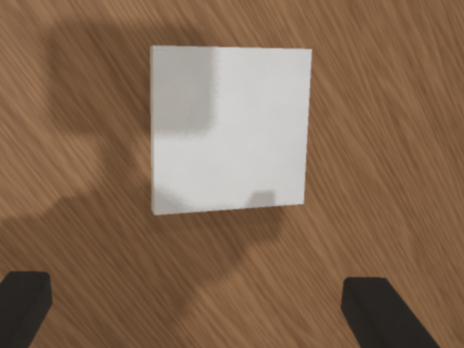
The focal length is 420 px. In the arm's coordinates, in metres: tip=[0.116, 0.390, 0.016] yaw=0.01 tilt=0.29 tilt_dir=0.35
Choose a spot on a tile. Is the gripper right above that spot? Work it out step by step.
Tile: pixel (228, 127)
Where the gripper would land: (141, 191)
Error right in the image ≈ 0.042 m
Error up in the image ≈ 0.033 m
Image right, in the arm's axes = (cos(yaw), sin(yaw)) = (cos(0.01), sin(0.01)) = (1.000, 0.010)
Image up, in the arm's axes = (-sin(yaw), cos(yaw)) = (-0.010, 1.000)
Move = error right · image right + error up · image up = 0.042 · (1.000, 0.010) + 0.033 · (-0.010, 1.000) = (0.042, 0.033) m
New position = tip + move = (0.116, 0.390) + (0.042, 0.033) = (0.158, 0.423) m
Distance to move = √(0.042² + 0.033²) = 0.053 m
Lined up (within 0.02 m)? 0.053 ≥ 0.02, so no
